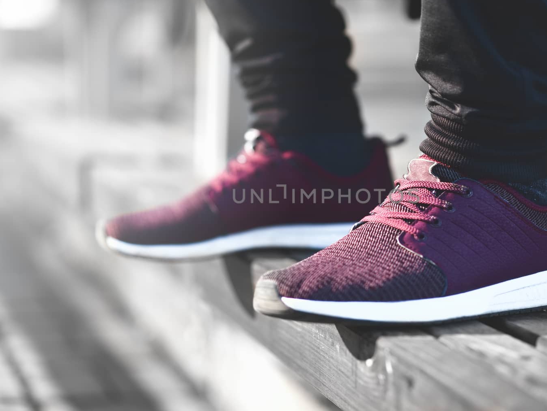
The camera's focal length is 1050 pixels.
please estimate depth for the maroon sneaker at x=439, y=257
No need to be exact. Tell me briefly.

853 mm, roughly.

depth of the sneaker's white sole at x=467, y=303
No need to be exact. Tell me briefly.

Approximately 858 mm.

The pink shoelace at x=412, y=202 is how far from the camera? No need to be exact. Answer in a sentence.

The camera is 880 mm from the pink shoelace at x=412, y=202.

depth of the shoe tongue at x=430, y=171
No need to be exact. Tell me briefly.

Around 891 mm.

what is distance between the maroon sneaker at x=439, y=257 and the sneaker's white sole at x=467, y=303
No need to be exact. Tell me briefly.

Looks like 45 mm.

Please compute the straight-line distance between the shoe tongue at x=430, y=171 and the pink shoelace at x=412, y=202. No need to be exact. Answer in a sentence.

I get 33 mm.

